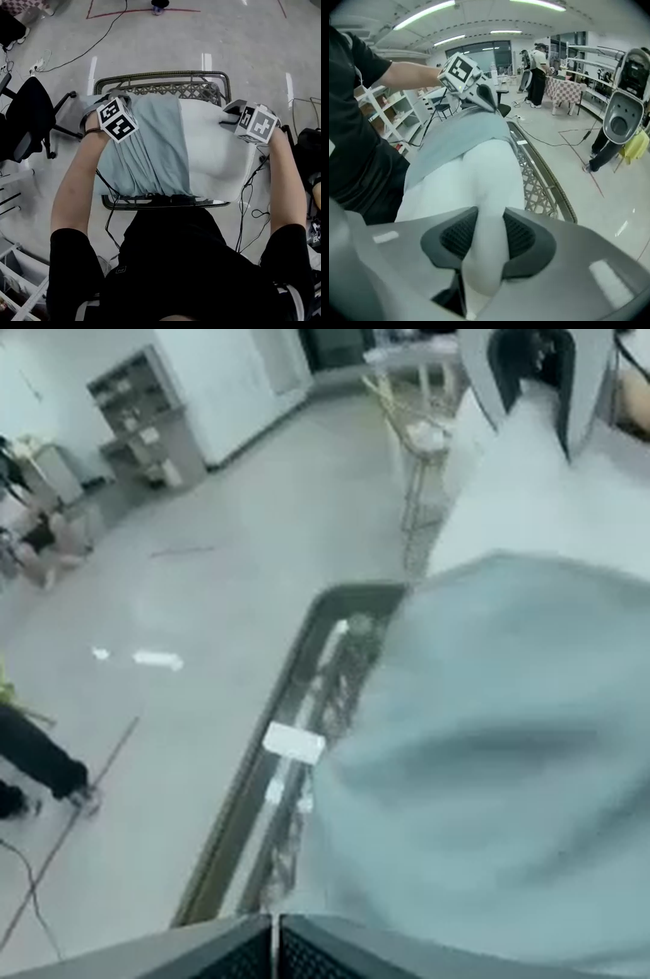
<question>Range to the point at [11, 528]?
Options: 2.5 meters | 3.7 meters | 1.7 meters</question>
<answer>2.5 meters</answer>
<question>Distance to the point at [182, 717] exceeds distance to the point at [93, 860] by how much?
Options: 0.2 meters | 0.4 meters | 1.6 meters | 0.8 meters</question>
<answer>0.4 meters</answer>
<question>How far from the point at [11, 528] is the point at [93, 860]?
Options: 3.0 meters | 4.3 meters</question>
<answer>3.0 meters</answer>
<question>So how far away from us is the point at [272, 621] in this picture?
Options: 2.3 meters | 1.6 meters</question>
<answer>1.6 meters</answer>
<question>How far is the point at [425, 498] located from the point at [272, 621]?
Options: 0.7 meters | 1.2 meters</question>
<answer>1.2 meters</answer>
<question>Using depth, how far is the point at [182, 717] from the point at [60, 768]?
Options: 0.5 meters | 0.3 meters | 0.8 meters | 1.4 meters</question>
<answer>0.5 meters</answer>
